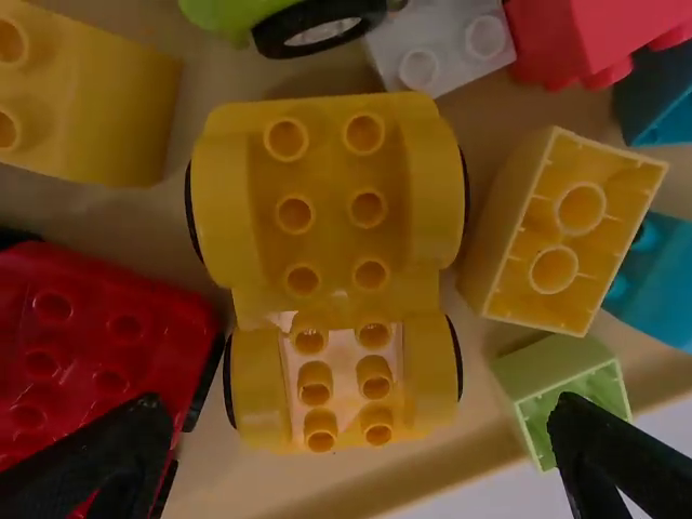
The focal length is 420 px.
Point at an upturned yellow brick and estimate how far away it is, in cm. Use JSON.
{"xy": [562, 229], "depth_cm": 10.3}
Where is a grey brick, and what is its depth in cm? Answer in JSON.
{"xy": [443, 43], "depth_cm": 9.7}
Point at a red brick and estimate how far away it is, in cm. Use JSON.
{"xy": [594, 39], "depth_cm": 8.0}
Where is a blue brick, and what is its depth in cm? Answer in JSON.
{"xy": [661, 281], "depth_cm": 11.6}
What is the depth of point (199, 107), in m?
0.106
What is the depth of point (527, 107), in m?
0.113
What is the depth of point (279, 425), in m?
0.105
